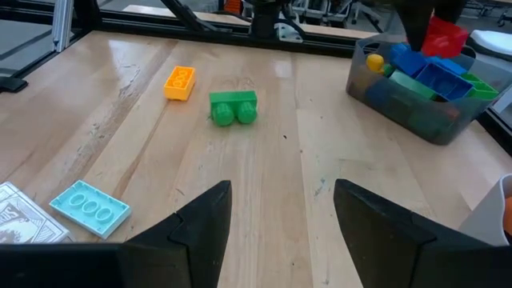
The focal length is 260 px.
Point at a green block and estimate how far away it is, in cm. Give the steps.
Pixel: (234, 104)
Opposite edges: (210, 109), (256, 107)
Size in the image = √((256 − 210)² + (109 − 107)²) = 46 px
Physical size ≈ 6.0 cm
Depth = focal length × physical size ÷ size in the image = 260 × 6.0 ÷ 46 = 33.9 cm
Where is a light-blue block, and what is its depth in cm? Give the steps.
Pixel: (84, 204)
Opposite edges: (80, 224), (100, 191)
Size in the image = √((100 − 80)² + (224 − 191)²) = 39 px
Physical size ≈ 3.3 cm
Depth = focal length × physical size ÷ size in the image = 260 × 3.3 ÷ 39 = 22.0 cm
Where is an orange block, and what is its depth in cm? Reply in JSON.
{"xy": [180, 82], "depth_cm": 38.2}
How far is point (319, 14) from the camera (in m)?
2.023
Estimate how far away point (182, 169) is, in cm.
29.0
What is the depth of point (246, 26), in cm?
56.7
